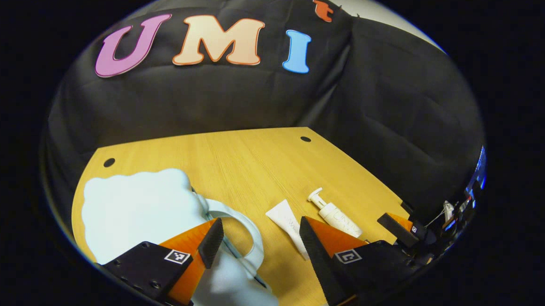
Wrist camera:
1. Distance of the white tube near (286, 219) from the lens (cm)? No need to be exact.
26 cm
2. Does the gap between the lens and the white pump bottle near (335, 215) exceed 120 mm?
Yes
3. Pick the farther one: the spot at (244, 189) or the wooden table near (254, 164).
The wooden table near (254, 164)
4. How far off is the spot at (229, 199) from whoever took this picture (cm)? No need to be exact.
31 cm
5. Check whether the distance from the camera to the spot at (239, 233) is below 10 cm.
No
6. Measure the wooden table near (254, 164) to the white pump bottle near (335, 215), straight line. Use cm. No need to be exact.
28 cm
